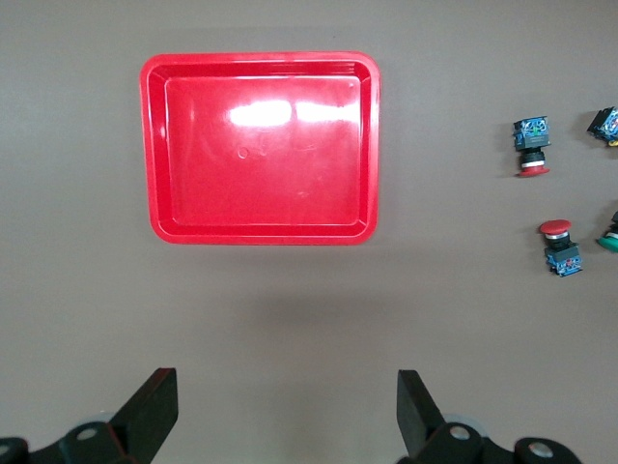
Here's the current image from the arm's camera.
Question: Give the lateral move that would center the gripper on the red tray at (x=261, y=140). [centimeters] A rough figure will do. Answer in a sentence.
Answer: Measured sideways from the fingers, the position of the red tray is 6 centimetres to the left.

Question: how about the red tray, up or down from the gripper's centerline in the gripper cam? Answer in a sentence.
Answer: To line up on the red tray, the camera view shows the gripper should go up.

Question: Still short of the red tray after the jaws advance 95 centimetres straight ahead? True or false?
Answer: False.

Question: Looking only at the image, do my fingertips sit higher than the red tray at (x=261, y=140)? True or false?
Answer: False.

